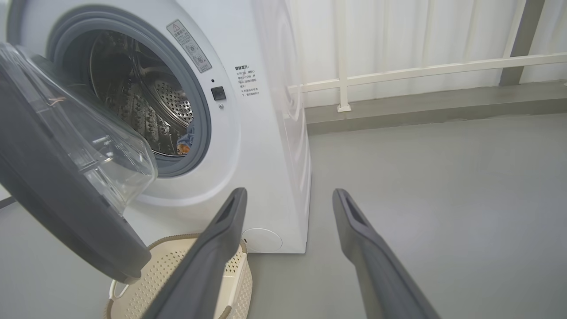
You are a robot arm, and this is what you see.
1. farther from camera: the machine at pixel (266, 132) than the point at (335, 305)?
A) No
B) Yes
A
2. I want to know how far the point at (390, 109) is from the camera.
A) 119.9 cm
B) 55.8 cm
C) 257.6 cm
A
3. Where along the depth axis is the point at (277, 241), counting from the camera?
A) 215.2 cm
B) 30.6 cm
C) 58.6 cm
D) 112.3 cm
C
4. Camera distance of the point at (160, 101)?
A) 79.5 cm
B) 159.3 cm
A
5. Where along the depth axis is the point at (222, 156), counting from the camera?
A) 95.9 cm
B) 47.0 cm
B
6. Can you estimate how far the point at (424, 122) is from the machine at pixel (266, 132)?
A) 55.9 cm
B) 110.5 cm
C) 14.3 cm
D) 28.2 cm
B
